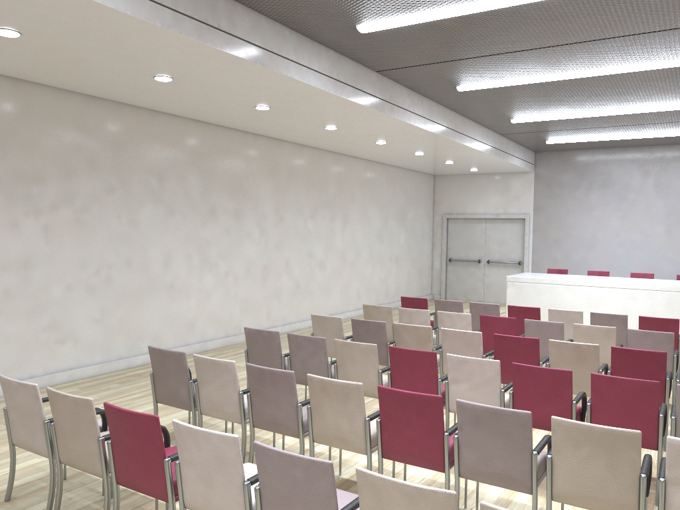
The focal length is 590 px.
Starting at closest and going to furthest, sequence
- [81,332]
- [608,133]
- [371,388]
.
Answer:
[371,388]
[81,332]
[608,133]

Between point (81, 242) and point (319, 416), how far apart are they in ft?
15.0

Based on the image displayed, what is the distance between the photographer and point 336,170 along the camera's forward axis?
12.2m

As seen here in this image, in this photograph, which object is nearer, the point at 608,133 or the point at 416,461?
the point at 416,461

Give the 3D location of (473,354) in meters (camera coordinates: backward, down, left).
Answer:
(-6.06, 1.02, -1.38)

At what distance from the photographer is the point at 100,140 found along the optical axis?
293 inches

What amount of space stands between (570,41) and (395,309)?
8.88 metres

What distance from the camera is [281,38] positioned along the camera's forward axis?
239 inches

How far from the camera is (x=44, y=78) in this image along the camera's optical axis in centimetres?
647

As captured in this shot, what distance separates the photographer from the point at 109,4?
432 cm

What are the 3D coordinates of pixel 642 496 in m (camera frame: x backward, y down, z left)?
(-3.07, 1.26, -1.58)

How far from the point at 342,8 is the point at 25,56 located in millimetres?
3066

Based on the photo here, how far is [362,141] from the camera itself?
10602mm

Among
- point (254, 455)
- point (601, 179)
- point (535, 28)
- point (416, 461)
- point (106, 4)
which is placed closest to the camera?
point (416, 461)

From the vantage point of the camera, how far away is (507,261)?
51.4 feet

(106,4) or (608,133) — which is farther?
(608,133)

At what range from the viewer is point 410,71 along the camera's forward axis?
7741 millimetres

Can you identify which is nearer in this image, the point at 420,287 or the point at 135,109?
the point at 135,109

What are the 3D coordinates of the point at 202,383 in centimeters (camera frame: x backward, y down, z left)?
(-469, 102, 110)

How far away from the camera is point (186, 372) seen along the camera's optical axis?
15.7 feet

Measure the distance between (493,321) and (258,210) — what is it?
4.69 meters

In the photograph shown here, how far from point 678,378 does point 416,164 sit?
947cm

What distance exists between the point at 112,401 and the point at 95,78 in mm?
3517
